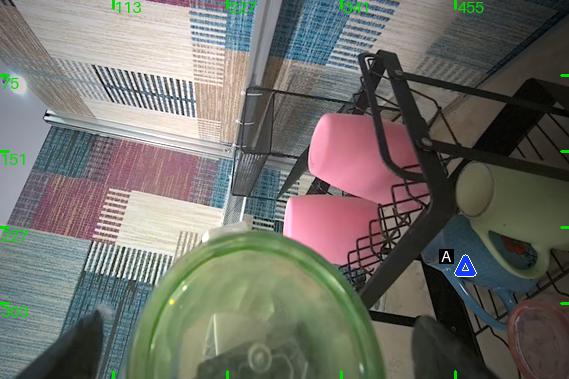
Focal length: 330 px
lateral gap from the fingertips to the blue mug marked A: Right: 0.235 m.
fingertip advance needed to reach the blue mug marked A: 0.219 m.
